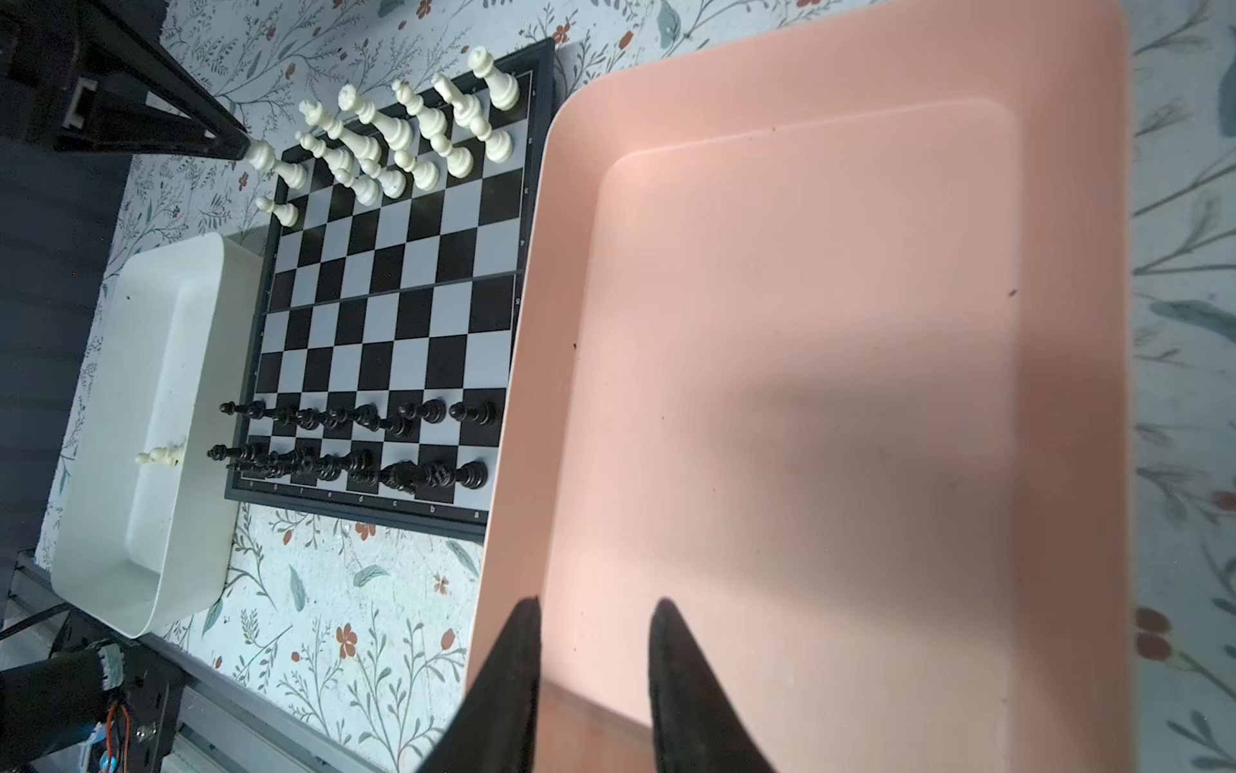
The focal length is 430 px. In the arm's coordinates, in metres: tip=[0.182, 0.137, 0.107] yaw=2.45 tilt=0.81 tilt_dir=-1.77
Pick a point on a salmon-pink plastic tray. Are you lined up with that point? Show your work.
Salmon-pink plastic tray: pixel (817, 420)
Where the gripper would land if lowered straight down: (694, 556)
Gap right in the image ≈ 0.050 m
Gap up in the image ≈ 0.049 m
Image right, in the arm's axes = (cos(yaw), sin(yaw)) = (cos(2.45), sin(2.45)) = (-0.770, 0.638)
Image up, in the arm's axes = (-sin(yaw), cos(yaw)) = (-0.638, -0.770)
Move = gap right × image right + gap up × image up = 0.050 × (-0.770, 0.638) + 0.049 × (-0.638, -0.770) = (-0.070, -0.006) m
Target = tip + move = (0.182, 0.137) + (-0.070, -0.006) = (0.112, 0.131) m
Distance to move = √((-0.070)² + (-0.006)²) = 0.070 m
Lined up (within 0.02 m)? 0.070 ≥ 0.02, so no
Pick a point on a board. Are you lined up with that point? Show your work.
Board: pixel (393, 285)
Where the gripper would land if lowered straight down: (694, 556)
Gap right in the image ≈ -0.168 m
Gap up in the image ≈ 0.135 m
Image right, in the arm's axes = (cos(yaw), sin(yaw)) = (cos(2.45), sin(2.45)) = (-0.770, 0.638)
Image up, in the arm's axes = (-sin(yaw), cos(yaw)) = (-0.638, -0.770)
Move = gap right × image right + gap up × image up = -0.168 × (-0.770, 0.638) + 0.135 × (-0.638, -0.770) = (0.043, -0.211) m
Target = tip + move = (0.182, 0.137) + (0.043, -0.211) = (0.225, -0.074) m
Distance to move = √(0.043² + (-0.211)²) = 0.215 m
Lined up (within 0.02 m)? 0.215 ≥ 0.02, so no
